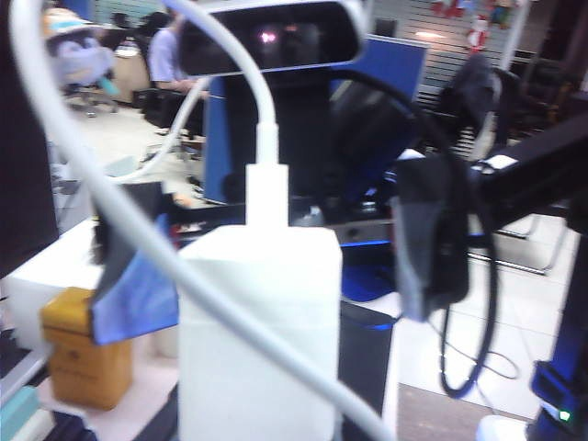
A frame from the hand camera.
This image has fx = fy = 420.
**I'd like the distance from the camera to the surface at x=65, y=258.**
about 22.7 in

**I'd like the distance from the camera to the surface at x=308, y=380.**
about 3.1 in

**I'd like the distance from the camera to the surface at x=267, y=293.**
about 3.0 in

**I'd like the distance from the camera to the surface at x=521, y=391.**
about 62.3 in

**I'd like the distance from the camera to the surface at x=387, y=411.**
about 22.2 in

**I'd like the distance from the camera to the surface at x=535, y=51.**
about 157.8 in

